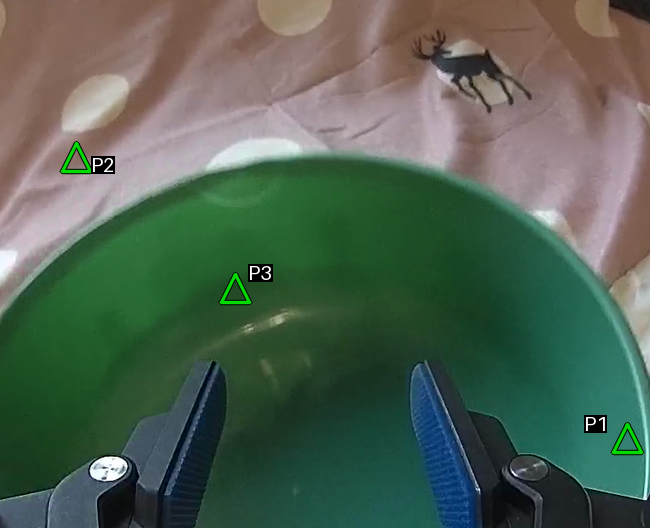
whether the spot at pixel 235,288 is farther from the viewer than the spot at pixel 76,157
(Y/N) N
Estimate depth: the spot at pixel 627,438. 0.111m
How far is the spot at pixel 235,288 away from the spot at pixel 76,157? 0.241m
